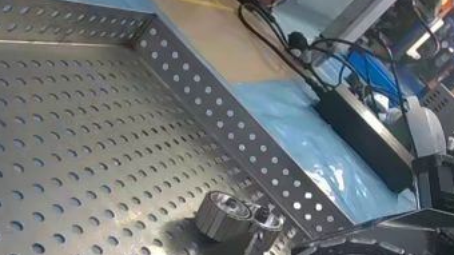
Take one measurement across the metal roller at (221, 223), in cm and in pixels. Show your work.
Physical size ≈ 3.2 cm
Opposite edges: (213, 240), (234, 198)
Size in pixels = sqrt((234 - 213)^2 + (240 - 198)^2) = 47 px
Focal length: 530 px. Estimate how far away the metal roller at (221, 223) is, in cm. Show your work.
Depth = focal length * physical size / size in pixels = 530 * 3.2 / 47 = 36.1 cm
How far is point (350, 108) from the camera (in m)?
0.823
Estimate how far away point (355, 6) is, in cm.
96.2
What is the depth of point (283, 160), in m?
0.479
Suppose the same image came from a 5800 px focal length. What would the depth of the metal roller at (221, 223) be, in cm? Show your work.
Depth = focal length * physical size / size in pixels = 5800 * 3.2 / 47 = 394.9 cm
